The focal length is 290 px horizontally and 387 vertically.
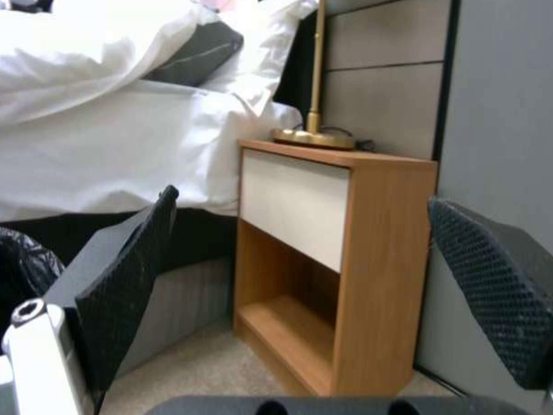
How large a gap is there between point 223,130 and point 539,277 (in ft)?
2.416

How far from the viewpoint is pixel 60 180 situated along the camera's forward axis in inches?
21.74

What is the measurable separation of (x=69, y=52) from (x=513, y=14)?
2.913ft

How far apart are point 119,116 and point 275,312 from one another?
0.564 metres

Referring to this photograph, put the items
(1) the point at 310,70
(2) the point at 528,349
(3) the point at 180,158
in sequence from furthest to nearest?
(1) the point at 310,70 → (3) the point at 180,158 → (2) the point at 528,349

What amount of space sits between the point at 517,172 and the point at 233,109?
67.1 centimetres

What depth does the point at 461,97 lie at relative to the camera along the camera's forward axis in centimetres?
71.2

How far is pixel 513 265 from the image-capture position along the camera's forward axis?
3.18 inches

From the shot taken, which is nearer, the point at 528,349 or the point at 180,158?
the point at 528,349

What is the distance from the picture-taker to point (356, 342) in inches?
23.42

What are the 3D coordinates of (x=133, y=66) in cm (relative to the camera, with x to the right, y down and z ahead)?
(-28.6, -21.1, 59.7)

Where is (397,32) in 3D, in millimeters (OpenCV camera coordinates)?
(335, -362, 811)

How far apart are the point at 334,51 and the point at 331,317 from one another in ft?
2.091

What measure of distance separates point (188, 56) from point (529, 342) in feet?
2.714

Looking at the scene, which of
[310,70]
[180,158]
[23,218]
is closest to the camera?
[23,218]

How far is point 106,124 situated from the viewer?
0.592 meters

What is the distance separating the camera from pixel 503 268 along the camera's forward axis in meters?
0.084

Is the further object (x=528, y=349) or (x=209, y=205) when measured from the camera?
(x=209, y=205)

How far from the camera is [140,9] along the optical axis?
24.94 inches

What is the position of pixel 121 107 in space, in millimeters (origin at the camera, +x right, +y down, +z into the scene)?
(-314, -152, 605)

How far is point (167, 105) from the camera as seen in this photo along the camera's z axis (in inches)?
26.73

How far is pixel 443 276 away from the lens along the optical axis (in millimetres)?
754

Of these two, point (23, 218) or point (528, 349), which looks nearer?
point (528, 349)
